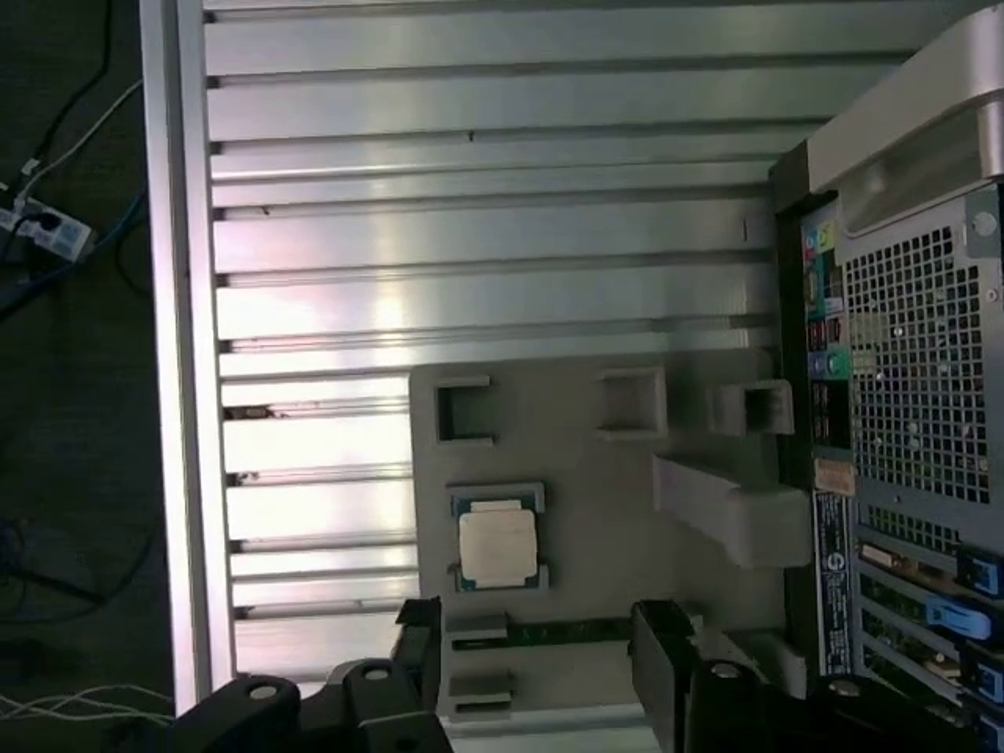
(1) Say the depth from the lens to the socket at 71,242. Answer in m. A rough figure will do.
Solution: Roughly 1.11 m from the viewpoint.
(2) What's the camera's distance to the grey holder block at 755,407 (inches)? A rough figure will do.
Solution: It's about 14 in away.
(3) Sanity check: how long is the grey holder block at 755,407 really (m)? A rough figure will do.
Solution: It comes to about 0.05 m.
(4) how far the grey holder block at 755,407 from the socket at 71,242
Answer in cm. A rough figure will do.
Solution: Just about 123 cm.
